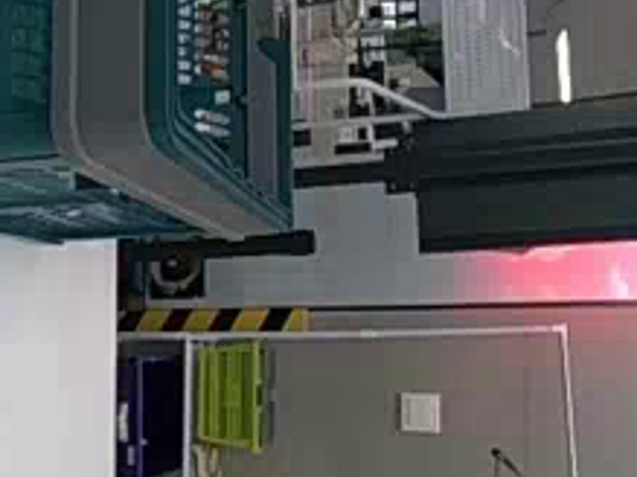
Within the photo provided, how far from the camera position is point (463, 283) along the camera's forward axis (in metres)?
2.246

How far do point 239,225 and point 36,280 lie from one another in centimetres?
23.2

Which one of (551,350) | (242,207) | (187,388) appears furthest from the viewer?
(551,350)

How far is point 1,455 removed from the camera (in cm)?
50.8

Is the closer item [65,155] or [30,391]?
[65,155]

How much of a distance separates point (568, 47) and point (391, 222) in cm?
460.0

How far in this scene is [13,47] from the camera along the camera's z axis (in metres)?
0.305

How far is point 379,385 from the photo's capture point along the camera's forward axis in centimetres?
220.5

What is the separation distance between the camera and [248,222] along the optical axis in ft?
1.606

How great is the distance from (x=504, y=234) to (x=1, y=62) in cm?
140.7

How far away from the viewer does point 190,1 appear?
1.990 ft

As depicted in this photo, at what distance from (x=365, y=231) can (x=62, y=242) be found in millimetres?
1765

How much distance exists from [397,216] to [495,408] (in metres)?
0.719

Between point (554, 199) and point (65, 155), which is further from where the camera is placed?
point (554, 199)

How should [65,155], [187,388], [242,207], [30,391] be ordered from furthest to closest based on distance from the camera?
[187,388], [30,391], [242,207], [65,155]

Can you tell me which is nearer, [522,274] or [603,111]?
[603,111]

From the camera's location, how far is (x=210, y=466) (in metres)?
2.041

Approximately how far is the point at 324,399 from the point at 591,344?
2.855 ft

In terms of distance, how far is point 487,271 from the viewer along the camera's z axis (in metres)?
2.242

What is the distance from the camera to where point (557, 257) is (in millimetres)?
2214

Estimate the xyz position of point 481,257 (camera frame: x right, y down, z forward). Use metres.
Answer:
(0.539, 0.067, 2.249)

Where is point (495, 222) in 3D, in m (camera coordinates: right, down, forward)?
(0.407, -0.036, 1.568)

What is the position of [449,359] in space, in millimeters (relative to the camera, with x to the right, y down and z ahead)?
(427, 406, 2187)
